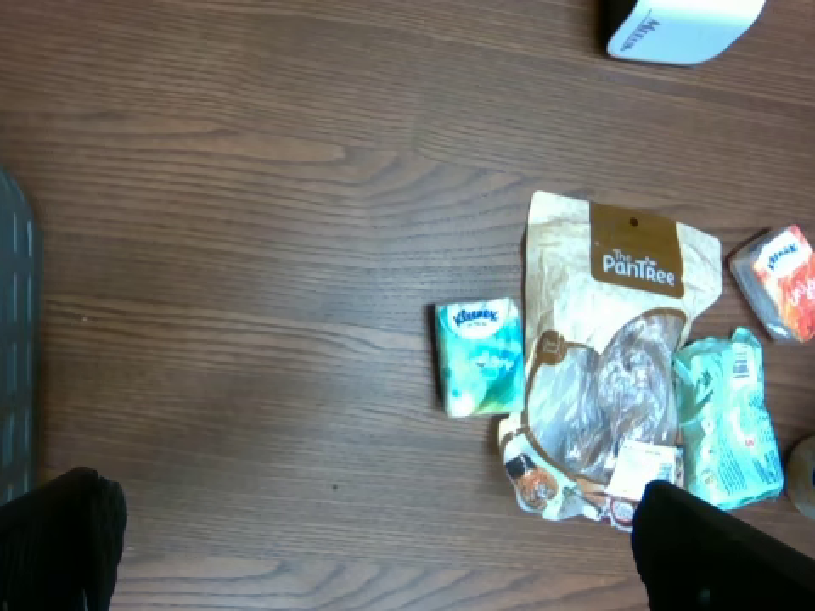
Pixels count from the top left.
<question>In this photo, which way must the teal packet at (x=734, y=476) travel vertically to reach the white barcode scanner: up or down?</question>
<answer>Up.</answer>
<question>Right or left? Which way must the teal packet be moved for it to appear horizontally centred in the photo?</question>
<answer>Left.</answer>
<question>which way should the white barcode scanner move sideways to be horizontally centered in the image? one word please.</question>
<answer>Left.</answer>
